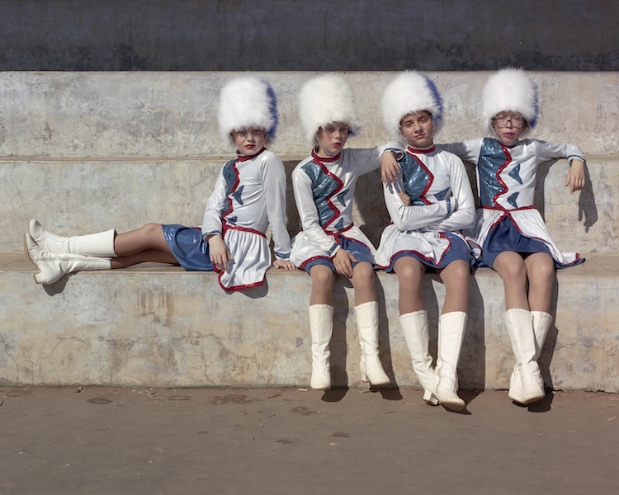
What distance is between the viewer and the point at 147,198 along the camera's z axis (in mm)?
4535

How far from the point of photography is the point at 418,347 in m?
3.56

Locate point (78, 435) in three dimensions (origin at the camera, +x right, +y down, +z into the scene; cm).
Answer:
(-91, 74, 327)

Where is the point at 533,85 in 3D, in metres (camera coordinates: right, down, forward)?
(1.11, -0.80, 4.09)

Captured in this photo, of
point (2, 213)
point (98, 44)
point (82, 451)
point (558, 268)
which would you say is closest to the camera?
point (82, 451)

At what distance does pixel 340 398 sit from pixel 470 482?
103cm

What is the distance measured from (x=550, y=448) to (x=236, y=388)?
1.50 m

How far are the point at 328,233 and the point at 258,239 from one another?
13.6 inches

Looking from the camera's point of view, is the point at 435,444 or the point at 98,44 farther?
the point at 98,44

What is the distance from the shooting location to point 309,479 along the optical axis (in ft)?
9.20

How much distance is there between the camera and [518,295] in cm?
360

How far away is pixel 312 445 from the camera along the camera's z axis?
3.12m

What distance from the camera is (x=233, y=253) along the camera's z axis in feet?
13.0

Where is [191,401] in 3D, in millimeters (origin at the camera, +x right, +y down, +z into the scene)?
(-530, 693, 3715)

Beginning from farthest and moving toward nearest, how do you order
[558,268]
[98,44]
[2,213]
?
[98,44], [2,213], [558,268]

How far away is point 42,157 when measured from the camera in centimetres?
484

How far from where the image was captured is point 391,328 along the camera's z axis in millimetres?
3822

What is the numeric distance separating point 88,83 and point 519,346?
115 inches

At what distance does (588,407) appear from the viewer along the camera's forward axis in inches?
140

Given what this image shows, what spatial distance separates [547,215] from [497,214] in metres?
0.40

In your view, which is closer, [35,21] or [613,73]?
[613,73]

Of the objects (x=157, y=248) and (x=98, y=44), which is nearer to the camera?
(x=157, y=248)

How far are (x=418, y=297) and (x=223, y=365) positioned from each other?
990 millimetres
